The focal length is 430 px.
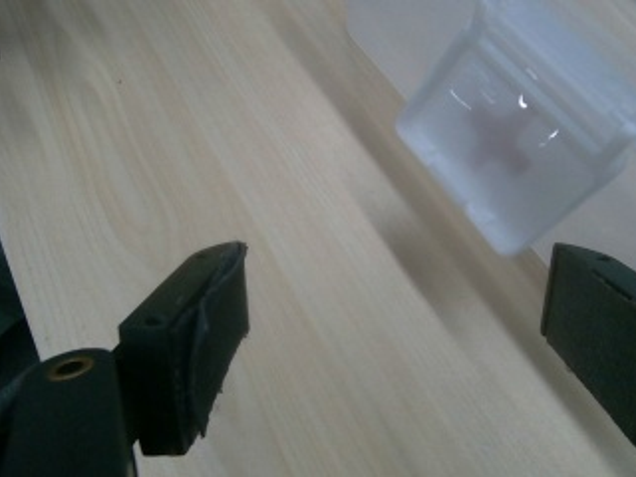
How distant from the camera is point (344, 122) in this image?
0.23 m

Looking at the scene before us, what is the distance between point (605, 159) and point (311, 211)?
13.2 cm

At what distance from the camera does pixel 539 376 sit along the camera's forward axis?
0.18m

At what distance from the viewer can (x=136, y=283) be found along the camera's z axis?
21.1 centimetres

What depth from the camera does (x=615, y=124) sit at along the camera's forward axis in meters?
0.11

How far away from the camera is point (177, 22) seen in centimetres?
26.9

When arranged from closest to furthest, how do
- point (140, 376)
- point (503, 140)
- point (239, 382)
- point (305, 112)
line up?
1. point (140, 376)
2. point (503, 140)
3. point (239, 382)
4. point (305, 112)

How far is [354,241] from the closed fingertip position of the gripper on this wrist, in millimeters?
97

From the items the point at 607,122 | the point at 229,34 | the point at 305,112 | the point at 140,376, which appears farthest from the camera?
the point at 229,34

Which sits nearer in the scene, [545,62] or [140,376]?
[140,376]

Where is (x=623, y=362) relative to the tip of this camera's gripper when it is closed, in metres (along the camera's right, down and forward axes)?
(0.035, 0.015, -0.040)

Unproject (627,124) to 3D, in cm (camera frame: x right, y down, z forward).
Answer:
(8.0, -3.0, 10.5)

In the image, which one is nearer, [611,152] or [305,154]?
[611,152]

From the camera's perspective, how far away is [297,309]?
19.8 cm

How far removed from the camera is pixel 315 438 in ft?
0.58

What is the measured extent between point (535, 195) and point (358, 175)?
0.10m

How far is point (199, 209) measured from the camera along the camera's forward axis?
222 mm

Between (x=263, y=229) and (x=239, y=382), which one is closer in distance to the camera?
(x=239, y=382)

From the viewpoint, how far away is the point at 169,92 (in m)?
0.25

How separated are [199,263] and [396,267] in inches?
4.99

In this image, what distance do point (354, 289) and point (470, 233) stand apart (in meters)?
0.06

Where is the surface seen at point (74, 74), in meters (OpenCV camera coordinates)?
(-0.140, -0.095, 0.261)

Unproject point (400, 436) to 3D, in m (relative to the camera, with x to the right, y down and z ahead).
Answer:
(0.034, 0.081, 0.175)

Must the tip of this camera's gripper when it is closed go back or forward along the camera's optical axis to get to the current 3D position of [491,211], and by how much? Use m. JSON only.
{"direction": "forward", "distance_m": 0.033}

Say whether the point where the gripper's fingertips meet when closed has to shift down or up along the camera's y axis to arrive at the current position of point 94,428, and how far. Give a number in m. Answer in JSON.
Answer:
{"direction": "down", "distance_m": 0.017}

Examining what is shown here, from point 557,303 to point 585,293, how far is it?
0.034 feet

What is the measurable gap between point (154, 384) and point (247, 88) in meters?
0.21
